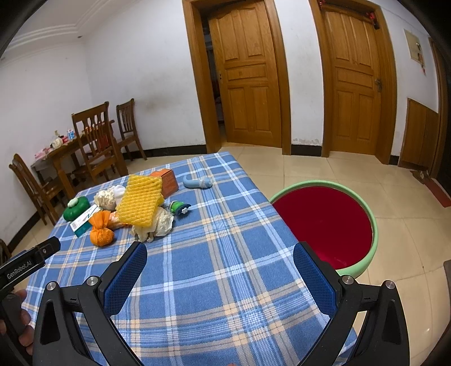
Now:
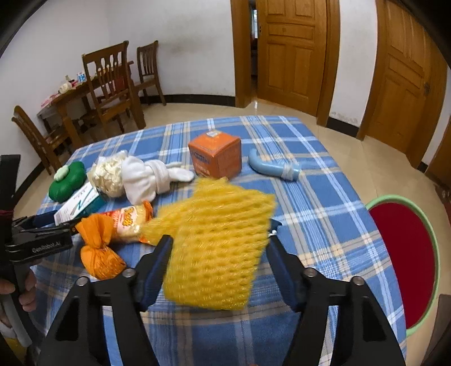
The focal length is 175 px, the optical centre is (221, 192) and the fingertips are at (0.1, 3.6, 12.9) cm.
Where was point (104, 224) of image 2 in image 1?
[105, 215]
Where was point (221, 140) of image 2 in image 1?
[162, 172]
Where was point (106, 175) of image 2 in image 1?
[105, 195]
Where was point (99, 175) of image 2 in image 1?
[101, 195]
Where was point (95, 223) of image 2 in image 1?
[100, 215]
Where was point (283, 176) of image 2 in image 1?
[201, 186]
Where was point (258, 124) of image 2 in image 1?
[197, 162]
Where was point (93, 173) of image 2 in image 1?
[98, 195]
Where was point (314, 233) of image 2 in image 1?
[213, 209]
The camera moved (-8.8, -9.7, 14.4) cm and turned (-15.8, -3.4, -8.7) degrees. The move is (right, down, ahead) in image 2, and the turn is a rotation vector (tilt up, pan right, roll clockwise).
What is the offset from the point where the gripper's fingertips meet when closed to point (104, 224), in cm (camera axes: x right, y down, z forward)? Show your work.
Match in image 1: (105, 215)
Lens distortion: too large to triangulate
Depth by eye: about 13.5 cm
Right of the camera: about -11.1 cm
Down from the camera: about 3.1 cm
From the fingertips = (right, down, depth) - fingertips = (-11.1, 3.1, 13.5) - (0.1, 3.6, 12.9) = (-11.2, -0.5, 0.6) cm
Is that point where the fingertips would close? no
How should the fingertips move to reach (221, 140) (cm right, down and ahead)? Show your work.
Match in image 1: (162, 172)
Lens distortion: too large to triangulate
Depth by eye: about 18.5 cm
Right of the camera: about 0.0 cm
Down from the camera: about -5.7 cm
From the fingertips = (right, down, depth) - fingertips = (0.0, -5.7, 18.5) - (0.1, 3.6, 12.9) = (-0.1, -9.3, 5.6) cm
Is that point where the fingertips would close? no
